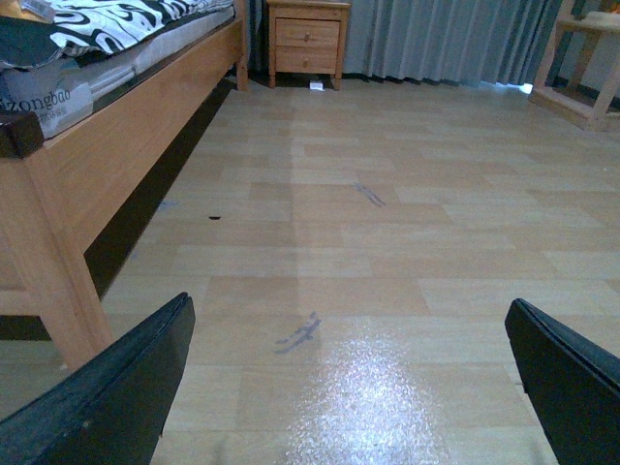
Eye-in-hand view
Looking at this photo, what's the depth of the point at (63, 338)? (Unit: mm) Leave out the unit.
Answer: 542
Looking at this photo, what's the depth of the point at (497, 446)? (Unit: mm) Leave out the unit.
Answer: 594
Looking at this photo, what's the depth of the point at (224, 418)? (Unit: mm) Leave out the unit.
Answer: 612
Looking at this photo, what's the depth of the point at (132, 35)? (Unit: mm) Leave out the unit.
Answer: 677
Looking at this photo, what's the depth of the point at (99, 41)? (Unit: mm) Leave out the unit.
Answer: 567
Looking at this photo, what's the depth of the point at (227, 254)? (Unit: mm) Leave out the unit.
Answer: 980
